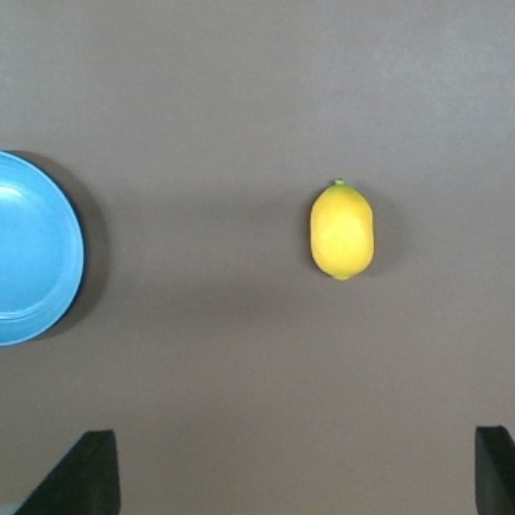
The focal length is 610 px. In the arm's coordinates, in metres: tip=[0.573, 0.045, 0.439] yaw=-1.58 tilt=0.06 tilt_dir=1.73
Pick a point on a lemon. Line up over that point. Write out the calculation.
Lemon: at (339, 214)
Going straight down, the gripper lands at: (347, 230)
Gap right in the image ≈ -0.006 m
Gap up in the image ≈ 0.014 m
Image right, in the arm's axes = (cos(yaw), sin(yaw)) = (cos(-1.58), sin(-1.58)) = (-0.009, -1.000)
Image up, in the arm's axes = (-sin(yaw), cos(yaw)) = (1.000, -0.009)
Move = gap right × image right + gap up × image up = -0.006 × (-0.009, -1.000) + 0.014 × (1.000, -0.009) = (0.014, 0.006) m
New position = tip + move = (0.573, 0.045) + (0.014, 0.006) = (0.587, 0.051) m
Distance to move = √(0.014² + 0.006²) = 0.015 m
Lined up before moving (within 0.02 m)? 0.015 < 0.02, so yes
